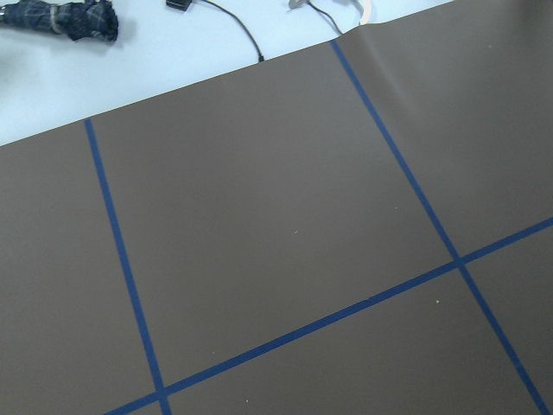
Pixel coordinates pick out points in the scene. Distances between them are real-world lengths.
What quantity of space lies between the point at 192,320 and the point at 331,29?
620 mm

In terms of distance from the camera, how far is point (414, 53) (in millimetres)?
652

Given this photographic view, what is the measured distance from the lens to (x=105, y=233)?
53.7 centimetres

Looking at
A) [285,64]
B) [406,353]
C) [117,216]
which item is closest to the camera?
[406,353]

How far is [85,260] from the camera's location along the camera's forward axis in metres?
0.52

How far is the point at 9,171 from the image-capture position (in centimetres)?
56.7

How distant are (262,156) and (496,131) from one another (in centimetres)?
35.3

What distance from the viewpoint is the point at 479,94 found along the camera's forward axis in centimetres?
62.4

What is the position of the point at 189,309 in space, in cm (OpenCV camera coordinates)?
(-10.9, 12.7, 50.4)

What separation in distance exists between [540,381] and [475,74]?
45.1cm

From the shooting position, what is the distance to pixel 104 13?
74.2 cm

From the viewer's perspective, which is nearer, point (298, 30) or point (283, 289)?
point (283, 289)

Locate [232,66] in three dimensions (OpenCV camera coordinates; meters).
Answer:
(-0.083, -0.273, 0.765)

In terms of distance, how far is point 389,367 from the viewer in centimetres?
48.3

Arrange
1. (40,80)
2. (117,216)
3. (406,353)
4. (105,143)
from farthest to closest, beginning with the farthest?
(40,80) → (105,143) → (117,216) → (406,353)

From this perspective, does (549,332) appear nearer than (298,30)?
Yes

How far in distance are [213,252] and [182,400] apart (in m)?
0.18

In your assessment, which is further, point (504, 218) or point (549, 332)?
point (504, 218)

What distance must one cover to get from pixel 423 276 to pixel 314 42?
0.51m

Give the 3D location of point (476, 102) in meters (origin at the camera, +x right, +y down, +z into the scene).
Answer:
(0.309, -0.165, 0.619)

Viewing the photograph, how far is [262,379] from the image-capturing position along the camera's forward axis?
0.48 m

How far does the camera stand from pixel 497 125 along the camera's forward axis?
1.983ft
